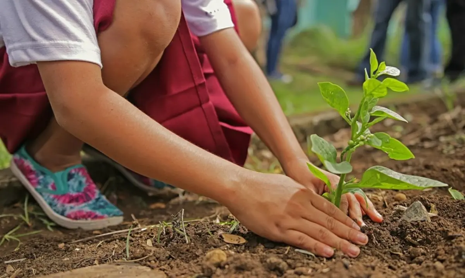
the seedling at column 365, row 138_width: 18.4 centimeters.
gripper opening for the small rock at column 416, row 213: 3.2 centimeters.
depth at the small rock at column 416, row 213: 104.3 centimeters.
